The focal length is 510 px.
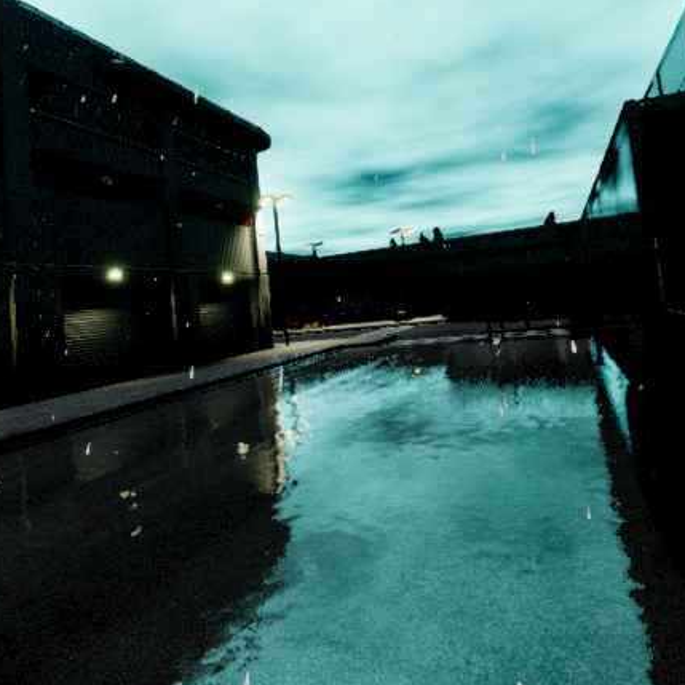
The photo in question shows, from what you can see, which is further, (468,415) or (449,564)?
(468,415)

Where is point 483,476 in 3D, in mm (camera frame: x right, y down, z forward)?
(1958, 1812, 7300)

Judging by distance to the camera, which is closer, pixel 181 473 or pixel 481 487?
pixel 481 487

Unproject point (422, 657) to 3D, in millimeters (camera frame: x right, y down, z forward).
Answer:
(579, 2201, 3939)

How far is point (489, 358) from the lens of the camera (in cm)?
1953

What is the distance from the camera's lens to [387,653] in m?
4.02

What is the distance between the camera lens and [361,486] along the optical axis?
7.49m

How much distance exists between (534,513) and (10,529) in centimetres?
681

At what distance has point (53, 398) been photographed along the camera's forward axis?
19.4 meters

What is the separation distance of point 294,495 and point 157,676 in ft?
11.1

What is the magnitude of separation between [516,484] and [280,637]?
12.3ft

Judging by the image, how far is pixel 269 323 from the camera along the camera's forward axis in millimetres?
33436

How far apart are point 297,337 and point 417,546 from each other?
44.1m

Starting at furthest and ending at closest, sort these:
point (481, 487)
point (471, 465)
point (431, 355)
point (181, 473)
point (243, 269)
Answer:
point (243, 269)
point (431, 355)
point (181, 473)
point (471, 465)
point (481, 487)

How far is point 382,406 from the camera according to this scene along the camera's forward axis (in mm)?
12816

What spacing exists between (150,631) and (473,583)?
2.76 metres

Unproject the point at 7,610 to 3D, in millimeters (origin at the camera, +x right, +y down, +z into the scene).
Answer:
(-3144, 2477, 5314)

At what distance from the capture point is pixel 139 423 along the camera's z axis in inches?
553

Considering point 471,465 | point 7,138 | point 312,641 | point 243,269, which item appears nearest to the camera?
point 312,641

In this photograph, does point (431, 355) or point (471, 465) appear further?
point (431, 355)

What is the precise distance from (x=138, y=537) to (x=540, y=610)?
469 cm

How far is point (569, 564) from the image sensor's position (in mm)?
4869

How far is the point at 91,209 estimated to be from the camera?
21.3 metres
